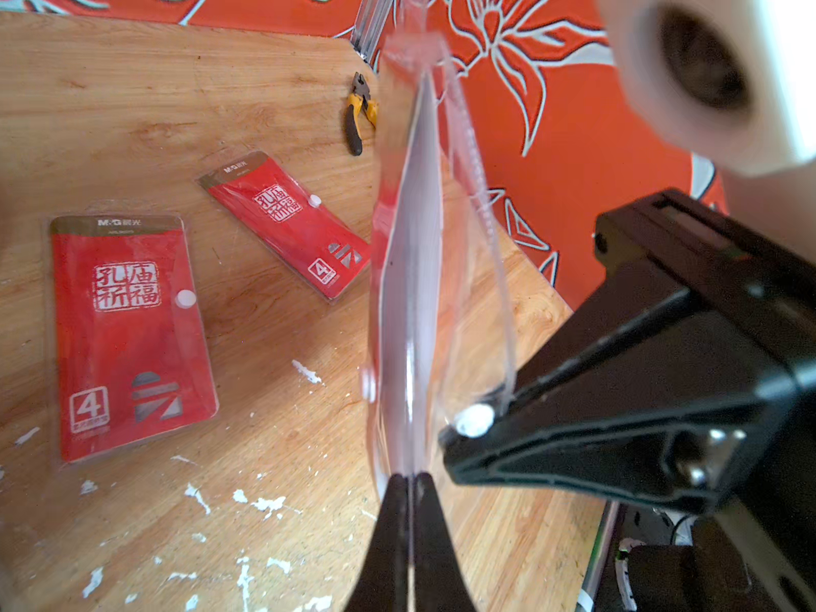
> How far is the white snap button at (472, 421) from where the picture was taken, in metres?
~0.098 metres
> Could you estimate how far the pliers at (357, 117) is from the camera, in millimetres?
~484 millimetres
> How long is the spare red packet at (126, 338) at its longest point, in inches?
~6.4 inches
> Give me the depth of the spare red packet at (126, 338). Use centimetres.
~22.8 centimetres
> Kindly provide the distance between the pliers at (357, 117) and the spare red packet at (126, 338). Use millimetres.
~385 millimetres
